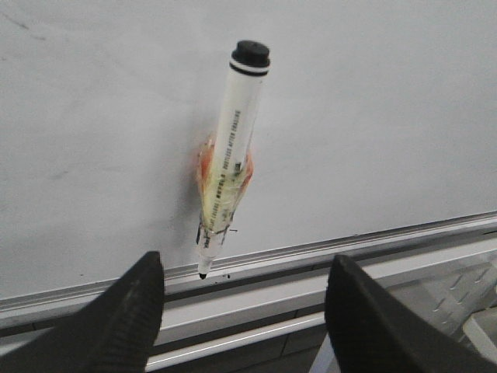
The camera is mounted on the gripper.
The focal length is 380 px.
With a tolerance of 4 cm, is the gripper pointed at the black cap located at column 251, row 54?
no

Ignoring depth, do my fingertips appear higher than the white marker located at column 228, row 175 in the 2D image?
no

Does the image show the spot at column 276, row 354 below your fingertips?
yes

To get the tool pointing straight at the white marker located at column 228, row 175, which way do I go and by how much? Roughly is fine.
1 cm to the left / 1 cm up

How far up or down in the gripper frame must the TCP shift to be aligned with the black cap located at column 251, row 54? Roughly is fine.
6 cm up

